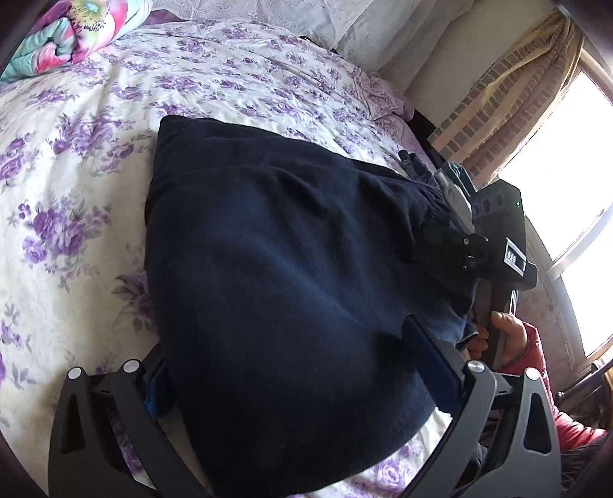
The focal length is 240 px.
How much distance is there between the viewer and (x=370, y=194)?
5.80 inches

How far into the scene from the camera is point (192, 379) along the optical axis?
0.200 feet

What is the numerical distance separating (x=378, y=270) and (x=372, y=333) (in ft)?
0.141

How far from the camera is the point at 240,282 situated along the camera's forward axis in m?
0.081

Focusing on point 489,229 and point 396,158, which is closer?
point 489,229

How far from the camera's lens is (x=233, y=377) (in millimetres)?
63

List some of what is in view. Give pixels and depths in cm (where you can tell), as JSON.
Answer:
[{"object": "checked curtain", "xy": [505, 114]}, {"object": "purple-flowered bedspread", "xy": [77, 161]}, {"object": "bright flowered quilt", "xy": [72, 30]}, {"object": "bright window", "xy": [566, 161]}, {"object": "dark navy pants", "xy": [290, 245], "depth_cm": 10.4}]

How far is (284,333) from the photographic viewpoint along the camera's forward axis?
7.8cm

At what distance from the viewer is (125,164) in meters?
0.117

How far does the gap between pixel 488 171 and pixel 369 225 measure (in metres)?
0.888

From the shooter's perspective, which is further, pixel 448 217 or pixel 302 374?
pixel 448 217

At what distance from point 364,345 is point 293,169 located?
0.325ft

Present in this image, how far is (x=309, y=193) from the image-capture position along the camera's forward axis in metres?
0.120

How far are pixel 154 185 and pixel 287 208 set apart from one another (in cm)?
7.1

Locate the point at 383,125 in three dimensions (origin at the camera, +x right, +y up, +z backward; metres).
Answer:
(0.287, 0.456, -0.734)

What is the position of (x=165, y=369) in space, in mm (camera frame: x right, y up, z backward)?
(-49, -42, -66)

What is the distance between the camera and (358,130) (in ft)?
1.676

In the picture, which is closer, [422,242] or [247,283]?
[247,283]
